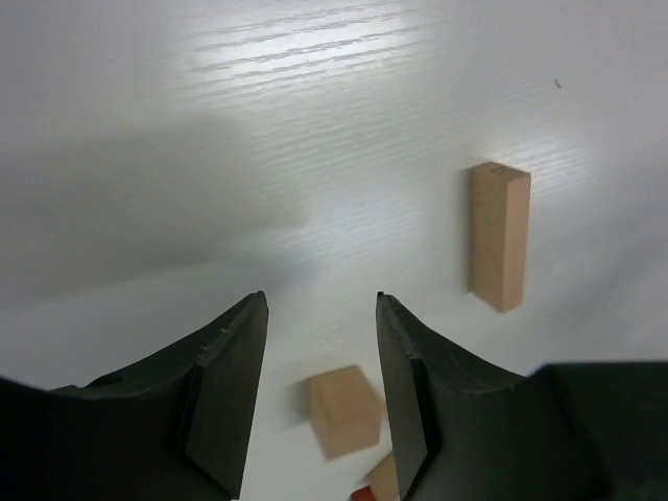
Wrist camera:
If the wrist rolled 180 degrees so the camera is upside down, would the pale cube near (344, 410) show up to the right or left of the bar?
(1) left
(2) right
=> (2)
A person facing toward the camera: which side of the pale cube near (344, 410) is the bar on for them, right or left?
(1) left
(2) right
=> (1)
